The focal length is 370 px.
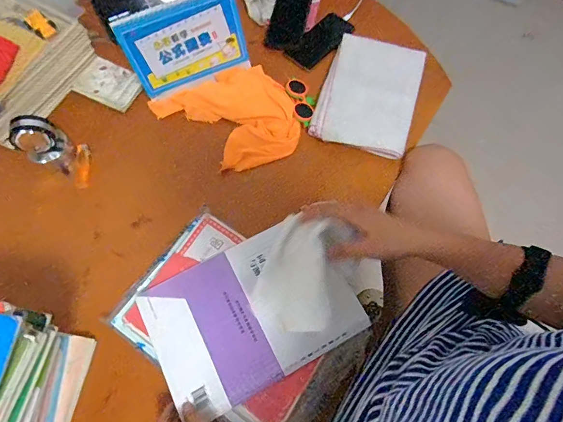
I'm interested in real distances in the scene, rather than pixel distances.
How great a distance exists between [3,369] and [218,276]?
276 mm

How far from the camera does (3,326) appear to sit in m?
0.374

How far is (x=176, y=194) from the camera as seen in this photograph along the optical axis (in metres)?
0.673

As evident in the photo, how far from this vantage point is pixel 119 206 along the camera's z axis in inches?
26.19

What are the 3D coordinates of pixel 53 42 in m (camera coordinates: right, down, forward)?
(-0.412, -0.304, 0.679)

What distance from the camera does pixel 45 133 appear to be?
655 millimetres

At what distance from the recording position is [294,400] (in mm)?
518

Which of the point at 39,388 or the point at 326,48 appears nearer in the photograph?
the point at 39,388

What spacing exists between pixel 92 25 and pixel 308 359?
76.7 cm

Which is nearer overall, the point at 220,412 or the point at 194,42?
the point at 220,412

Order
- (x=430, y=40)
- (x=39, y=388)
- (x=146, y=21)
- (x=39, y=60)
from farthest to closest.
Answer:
1. (x=430, y=40)
2. (x=39, y=60)
3. (x=146, y=21)
4. (x=39, y=388)

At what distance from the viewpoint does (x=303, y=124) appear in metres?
0.686

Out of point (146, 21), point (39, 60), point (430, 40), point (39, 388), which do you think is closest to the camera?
point (39, 388)

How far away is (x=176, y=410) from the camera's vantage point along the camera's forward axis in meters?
0.504

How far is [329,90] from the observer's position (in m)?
0.685

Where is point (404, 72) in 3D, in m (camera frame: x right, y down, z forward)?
(0.235, -0.264, 0.695)

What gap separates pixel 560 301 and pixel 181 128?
63.5 cm

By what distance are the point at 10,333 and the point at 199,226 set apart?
29.0cm

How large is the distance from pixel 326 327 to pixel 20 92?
66.4 centimetres

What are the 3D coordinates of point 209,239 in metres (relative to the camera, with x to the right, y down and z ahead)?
(-0.117, 0.047, 0.604)

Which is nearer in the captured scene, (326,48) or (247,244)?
(247,244)

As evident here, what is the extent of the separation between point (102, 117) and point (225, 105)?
24.5 cm

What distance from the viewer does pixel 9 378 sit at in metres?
0.374
